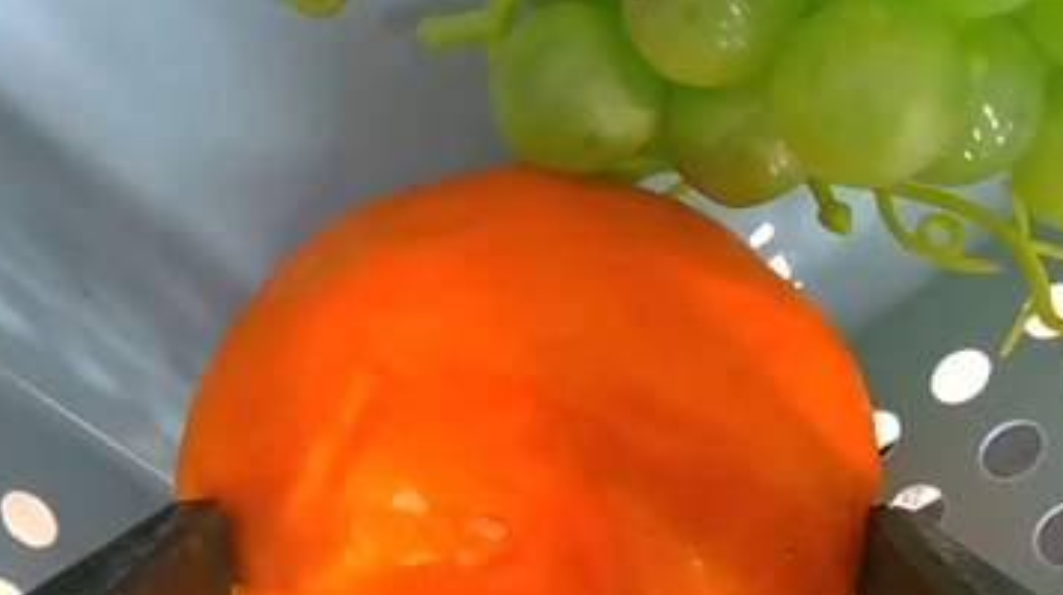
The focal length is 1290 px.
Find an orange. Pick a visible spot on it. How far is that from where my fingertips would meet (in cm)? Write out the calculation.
Where the fingertips would meet: pixel (533, 542), depth ≈ 14.9 cm
Orange: pixel (534, 462), depth ≈ 12.8 cm
Forward = object depth - fingertip depth = 12.8 - 14.9 = -2.1 cm
Right of the fingertips ≈ 0.0 cm
Down from the fingertips ≈ -1.1 cm
Total distance = √(forward² + right² + down²) = √((-2.1)² + 0.0² + (-1.1)²) = 2.4 cm
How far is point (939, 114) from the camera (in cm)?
12.8
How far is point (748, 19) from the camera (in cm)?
12.6
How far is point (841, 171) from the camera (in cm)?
13.1
